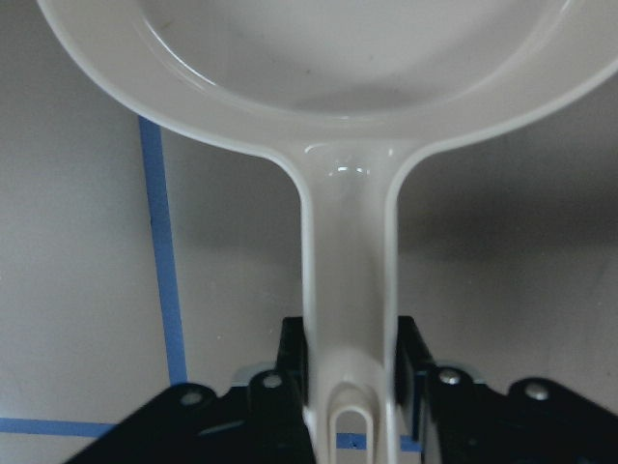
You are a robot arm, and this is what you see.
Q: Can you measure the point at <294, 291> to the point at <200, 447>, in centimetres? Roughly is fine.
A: 13 centimetres
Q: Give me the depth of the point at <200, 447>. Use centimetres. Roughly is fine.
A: 10 centimetres
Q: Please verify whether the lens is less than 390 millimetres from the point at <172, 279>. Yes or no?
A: Yes
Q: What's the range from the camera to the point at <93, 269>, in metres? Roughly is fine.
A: 0.23 metres
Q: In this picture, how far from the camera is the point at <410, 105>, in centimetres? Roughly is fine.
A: 19 centimetres
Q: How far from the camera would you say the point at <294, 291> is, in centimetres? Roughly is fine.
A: 23 centimetres
